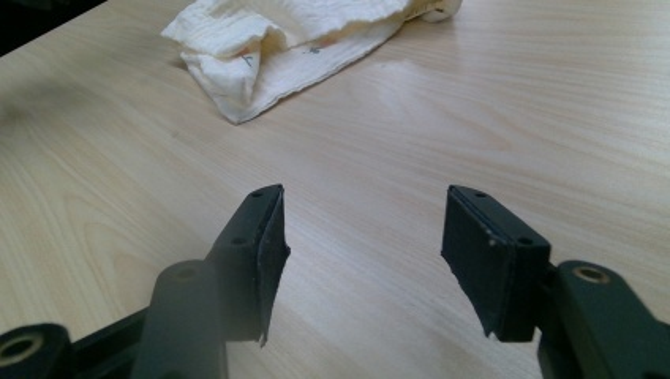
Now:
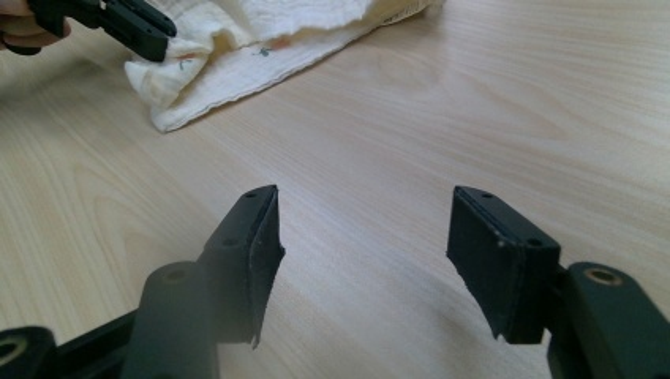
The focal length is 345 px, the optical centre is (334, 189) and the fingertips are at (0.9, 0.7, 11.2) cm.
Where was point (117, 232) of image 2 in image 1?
[106, 254]
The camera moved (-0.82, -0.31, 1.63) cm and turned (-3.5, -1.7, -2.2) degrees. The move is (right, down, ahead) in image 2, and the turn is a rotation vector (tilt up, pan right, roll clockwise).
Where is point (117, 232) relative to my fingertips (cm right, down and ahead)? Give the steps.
Same point in image 1: (106, 254)
Lens distortion: small
Without the rotation = (106, 254) rotated by (3.5, 1.7, 2.2) degrees = (120, 223)
Disparity in y = 223 − 232 = -9 px, too small to triangulate
Depth by eye ≈ 18.1 cm
Right of the camera = (x − centre x) × depth ÷ focal length = (117 − 334) × 18.1 ÷ 345 = -11.4 cm
Down from the camera = (y − centre y) × depth ÷ focal length = (232 − 189) × 18.1 ÷ 345 = 2.3 cm
Offset = (right, down, depth) − fingertips = (-11.4, 2.3, 18.1) − (0.9, 0.7, 11.2) = (-12.3, 1.6, 6.9) cm
Between the fingers? no
